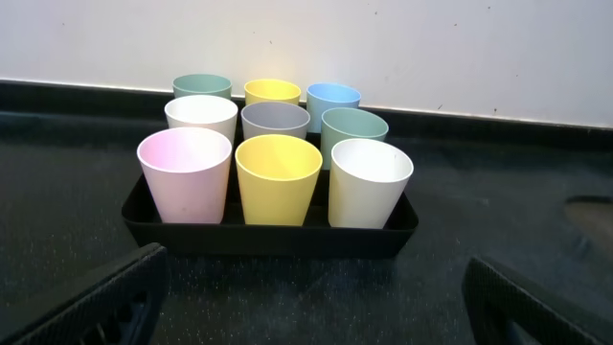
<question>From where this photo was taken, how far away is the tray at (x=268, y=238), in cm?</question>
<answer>About 26.5 centimeters.</answer>
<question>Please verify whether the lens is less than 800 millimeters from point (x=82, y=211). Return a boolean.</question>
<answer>True</answer>
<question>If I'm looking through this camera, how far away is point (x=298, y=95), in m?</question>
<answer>About 0.383 meters.</answer>
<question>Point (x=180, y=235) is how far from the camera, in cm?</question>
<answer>About 25.9 centimeters.</answer>
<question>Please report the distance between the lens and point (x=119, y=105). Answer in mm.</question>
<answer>About 456 millimeters.</answer>
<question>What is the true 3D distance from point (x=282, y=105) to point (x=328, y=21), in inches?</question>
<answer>About 6.1 inches.</answer>
